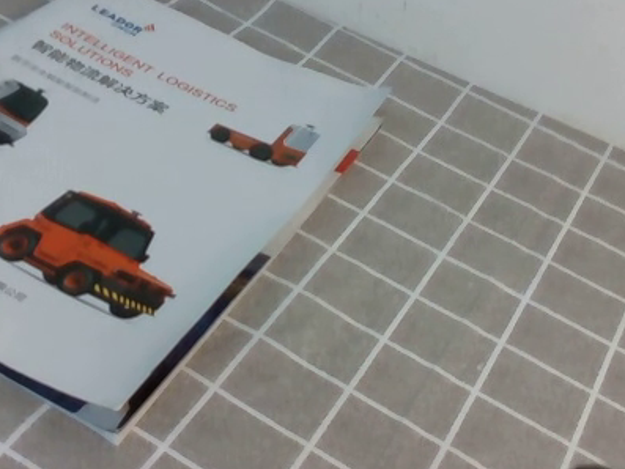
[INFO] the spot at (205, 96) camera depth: 56.5 centimetres
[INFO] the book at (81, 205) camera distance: 46.7 centimetres
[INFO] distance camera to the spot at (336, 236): 51.0 centimetres
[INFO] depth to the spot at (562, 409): 45.9 centimetres
